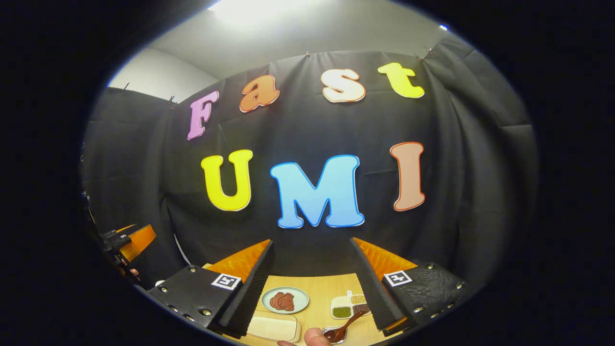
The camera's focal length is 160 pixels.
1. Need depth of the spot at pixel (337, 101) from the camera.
21.7 in
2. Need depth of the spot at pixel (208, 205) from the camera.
24.5 in
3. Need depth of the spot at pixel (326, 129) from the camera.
21.8 in
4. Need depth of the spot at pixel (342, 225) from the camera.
21.1 in
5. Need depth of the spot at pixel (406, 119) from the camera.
19.6 in
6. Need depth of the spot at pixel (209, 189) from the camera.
24.4 in
